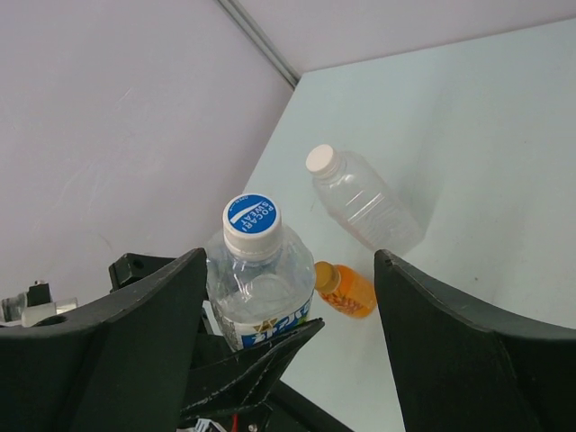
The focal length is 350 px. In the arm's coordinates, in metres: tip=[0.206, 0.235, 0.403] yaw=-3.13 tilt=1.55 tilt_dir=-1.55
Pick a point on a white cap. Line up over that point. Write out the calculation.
White cap: pixel (250, 216)
Spot straight below the gripper: (504, 399)
Offset right in the picture ≈ -0.019 m
Offset up in the picture ≈ 0.027 m
Picture right, in the arm's axes = (cos(yaw), sin(yaw)) = (cos(-3.13), sin(-3.13)) = (-1.000, -0.012)
Picture up, in the arm's axes = (-sin(yaw), cos(yaw)) = (0.012, -1.000)
Move = offset right × picture right + offset up × picture up = -0.019 × (-1.000, -0.012) + 0.027 × (0.012, -1.000) = (0.019, -0.027) m
Goal = tip + move = (0.206, 0.235) + (0.019, -0.027) = (0.225, 0.208) m
Distance to move = √(0.019² + (-0.027)²) = 0.033 m
Lined up already (within 0.02 m)? 0.033 ≥ 0.02, so no
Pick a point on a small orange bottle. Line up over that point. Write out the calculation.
Small orange bottle: pixel (348, 292)
Spot straight below the gripper: (504, 399)
Offset right in the picture ≈ -0.132 m
Offset up in the picture ≈ 0.139 m
Picture right, in the arm's axes = (cos(yaw), sin(yaw)) = (cos(-3.13), sin(-3.13)) = (-1.000, -0.012)
Picture up, in the arm's axes = (-sin(yaw), cos(yaw)) = (0.012, -1.000)
Move = offset right × picture right + offset up × picture up = -0.132 × (-1.000, -0.012) + 0.139 × (0.012, -1.000) = (0.134, -0.137) m
Goal = tip + move = (0.206, 0.235) + (0.134, -0.137) = (0.340, 0.098) m
Distance to move = √(0.134² + (-0.137)²) = 0.192 m
Lined up already (within 0.02 m)? 0.192 ≥ 0.02, so no
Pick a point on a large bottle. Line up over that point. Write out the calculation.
Large bottle: pixel (355, 195)
Spot straight below the gripper: (504, 399)
Offset right in the picture ≈ -0.058 m
Offset up in the picture ≈ 0.207 m
Picture right, in the arm's axes = (cos(yaw), sin(yaw)) = (cos(-3.13), sin(-3.13)) = (-1.000, -0.012)
Picture up, in the arm's axes = (-sin(yaw), cos(yaw)) = (0.012, -1.000)
Move = offset right × picture right + offset up × picture up = -0.058 × (-1.000, -0.012) + 0.207 × (0.012, -1.000) = (0.060, -0.206) m
Goal = tip + move = (0.206, 0.235) + (0.060, -0.206) = (0.266, 0.029) m
Distance to move = √(0.060² + (-0.206)²) = 0.215 m
Lined up already (within 0.02 m)? 0.215 ≥ 0.02, so no
